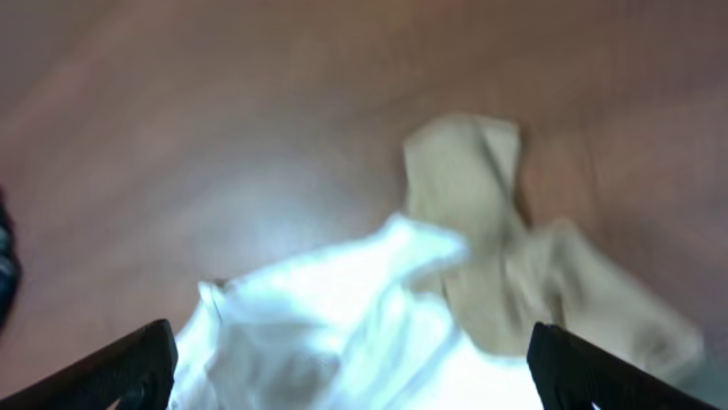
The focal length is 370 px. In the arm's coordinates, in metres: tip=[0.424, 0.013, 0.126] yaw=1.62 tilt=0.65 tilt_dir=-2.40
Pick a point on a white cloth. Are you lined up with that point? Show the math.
White cloth: pixel (314, 336)
Where the gripper would land if lowered straight down: (461, 276)
Gap right in the image ≈ -0.103 m
Gap up in the image ≈ -0.049 m
Image right, in the arm's axes = (cos(yaw), sin(yaw)) = (cos(1.62), sin(1.62)) = (-0.049, 0.999)
Image up, in the arm's axes = (-sin(yaw), cos(yaw)) = (-0.999, -0.049)
Move = gap right × image right + gap up × image up = -0.103 × (-0.049, 0.999) + (-0.049) × (-0.999, -0.049) = (0.054, -0.100) m
New position = tip + move = (0.424, 0.013) + (0.054, -0.100) = (0.478, -0.087) m
Length of the move = √(0.054² + (-0.100)²) = 0.114 m
Lined up (within 0.02 m)? 0.114 ≥ 0.02, so no
